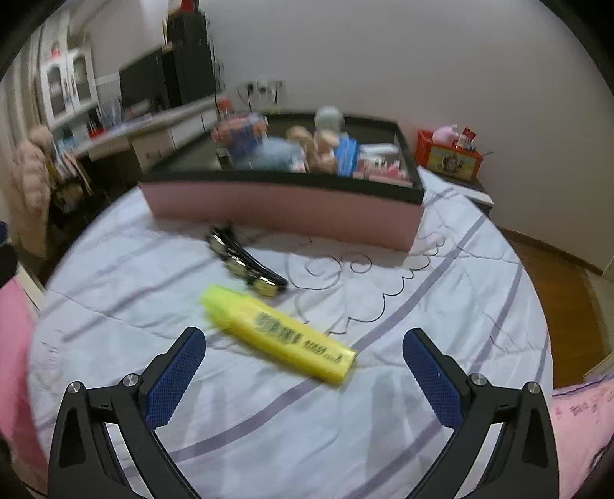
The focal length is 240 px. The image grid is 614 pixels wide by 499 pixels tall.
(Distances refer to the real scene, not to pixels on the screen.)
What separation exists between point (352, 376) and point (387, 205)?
0.119 meters

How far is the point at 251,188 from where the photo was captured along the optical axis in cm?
18.2

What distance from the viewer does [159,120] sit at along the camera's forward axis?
758mm

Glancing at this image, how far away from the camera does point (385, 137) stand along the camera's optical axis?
313mm

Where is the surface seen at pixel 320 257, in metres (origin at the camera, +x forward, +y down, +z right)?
(0.184, -0.004, 0.014)

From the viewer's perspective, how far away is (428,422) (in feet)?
0.310

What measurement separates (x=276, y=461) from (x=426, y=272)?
16.5 cm

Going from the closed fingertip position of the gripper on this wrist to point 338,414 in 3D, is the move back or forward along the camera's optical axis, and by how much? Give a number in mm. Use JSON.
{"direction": "back", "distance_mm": 24}

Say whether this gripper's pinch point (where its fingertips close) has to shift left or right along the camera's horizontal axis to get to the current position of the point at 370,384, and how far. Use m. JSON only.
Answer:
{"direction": "right", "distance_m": 0.037}

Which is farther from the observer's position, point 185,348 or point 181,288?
point 181,288

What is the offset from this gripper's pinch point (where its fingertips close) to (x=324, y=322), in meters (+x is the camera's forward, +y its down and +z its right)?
(0.016, 0.001, 0.013)

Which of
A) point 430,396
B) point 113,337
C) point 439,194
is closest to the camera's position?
point 430,396

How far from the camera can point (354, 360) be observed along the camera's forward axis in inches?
4.99

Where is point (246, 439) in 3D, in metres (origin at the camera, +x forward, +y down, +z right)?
(0.096, 0.092, -0.030)

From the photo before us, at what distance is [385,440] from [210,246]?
194 mm

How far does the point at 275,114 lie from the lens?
13.24 inches

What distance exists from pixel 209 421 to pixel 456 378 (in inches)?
4.81

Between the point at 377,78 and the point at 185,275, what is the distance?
1266mm

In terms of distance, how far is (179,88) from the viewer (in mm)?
812

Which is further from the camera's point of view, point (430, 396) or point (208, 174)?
point (208, 174)

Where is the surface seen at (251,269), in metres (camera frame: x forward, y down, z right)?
(0.168, 0.004, -0.037)

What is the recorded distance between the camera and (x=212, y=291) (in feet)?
0.495

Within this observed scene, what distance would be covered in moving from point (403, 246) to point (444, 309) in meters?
0.064

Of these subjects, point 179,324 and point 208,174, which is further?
point 208,174

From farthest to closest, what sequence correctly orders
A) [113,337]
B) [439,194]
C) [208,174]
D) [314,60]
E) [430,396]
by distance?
[314,60]
[439,194]
[208,174]
[113,337]
[430,396]

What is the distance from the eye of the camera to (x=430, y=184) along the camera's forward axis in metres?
0.262

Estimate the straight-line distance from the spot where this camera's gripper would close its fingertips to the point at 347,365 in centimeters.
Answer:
3.2
